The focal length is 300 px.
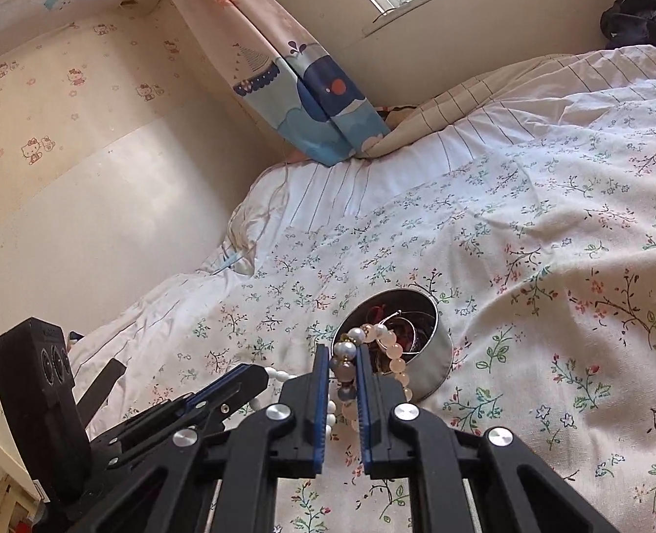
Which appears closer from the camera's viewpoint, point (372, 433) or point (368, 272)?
point (372, 433)

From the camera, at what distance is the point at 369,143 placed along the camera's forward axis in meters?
0.93

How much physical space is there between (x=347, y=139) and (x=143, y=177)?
0.71 m

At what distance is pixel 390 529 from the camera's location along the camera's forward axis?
12.8 cm

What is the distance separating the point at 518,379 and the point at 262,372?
17.3cm

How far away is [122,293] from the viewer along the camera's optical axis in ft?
2.40

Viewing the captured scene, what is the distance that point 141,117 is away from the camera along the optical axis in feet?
2.87

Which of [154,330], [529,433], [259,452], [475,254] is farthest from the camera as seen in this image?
[154,330]

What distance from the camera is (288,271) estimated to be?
65.7 centimetres

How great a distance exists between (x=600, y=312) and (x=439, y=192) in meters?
0.40

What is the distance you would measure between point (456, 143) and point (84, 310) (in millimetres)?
1060

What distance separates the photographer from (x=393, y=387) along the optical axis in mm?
92

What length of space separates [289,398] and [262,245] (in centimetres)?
68.9

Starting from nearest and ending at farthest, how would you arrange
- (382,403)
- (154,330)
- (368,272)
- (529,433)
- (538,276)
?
(382,403), (529,433), (538,276), (368,272), (154,330)

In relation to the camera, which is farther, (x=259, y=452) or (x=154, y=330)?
(x=154, y=330)

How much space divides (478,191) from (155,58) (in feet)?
4.69

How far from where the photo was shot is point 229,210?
42.17 inches

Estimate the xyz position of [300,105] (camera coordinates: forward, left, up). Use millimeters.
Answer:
(906, 98, 542)

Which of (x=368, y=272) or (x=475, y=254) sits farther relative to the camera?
(x=368, y=272)

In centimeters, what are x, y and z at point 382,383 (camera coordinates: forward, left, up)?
(9.4, -1.8, -3.9)

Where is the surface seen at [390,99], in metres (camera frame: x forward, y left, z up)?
(0.973, -0.221, 0.620)

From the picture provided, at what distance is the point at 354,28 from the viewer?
2.799ft

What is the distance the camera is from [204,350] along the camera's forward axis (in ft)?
1.55
